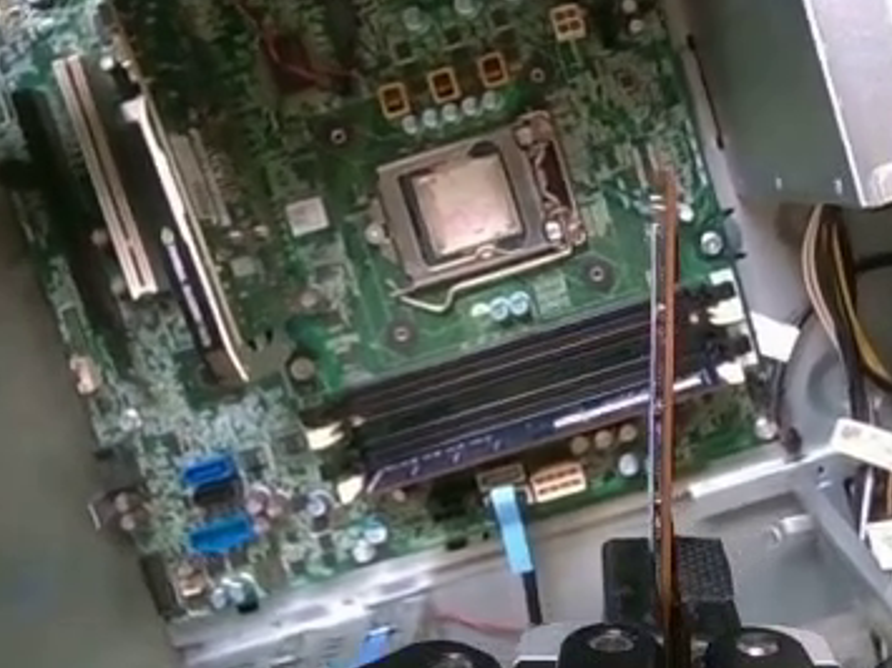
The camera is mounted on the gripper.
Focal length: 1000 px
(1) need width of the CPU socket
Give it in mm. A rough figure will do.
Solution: 67 millimeters
